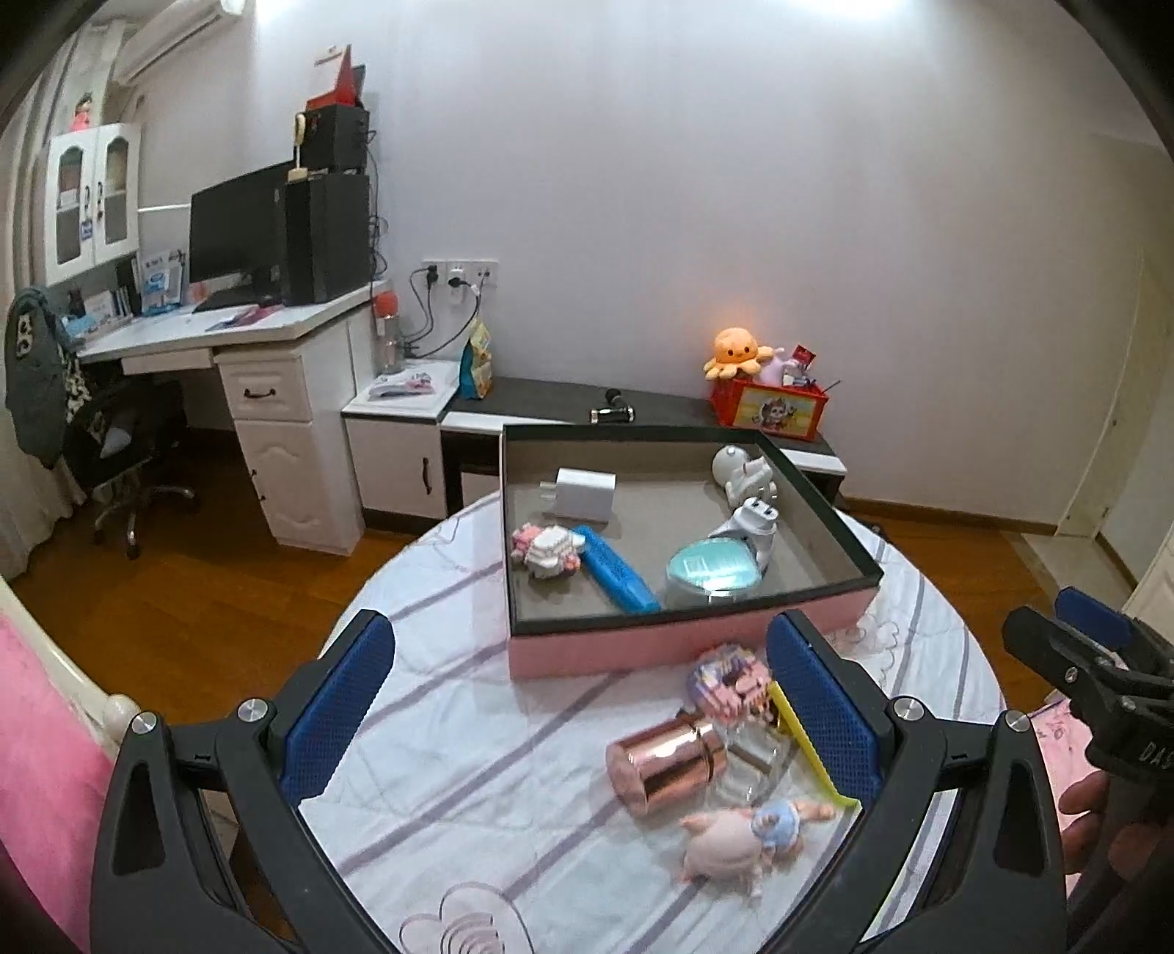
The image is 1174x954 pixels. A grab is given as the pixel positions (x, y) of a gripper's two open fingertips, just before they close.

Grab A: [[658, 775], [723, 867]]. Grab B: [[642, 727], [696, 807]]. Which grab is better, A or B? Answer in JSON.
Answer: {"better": "B", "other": "finger_hits_object"}

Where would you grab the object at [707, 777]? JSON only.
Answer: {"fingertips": [[616, 716], [715, 820]]}

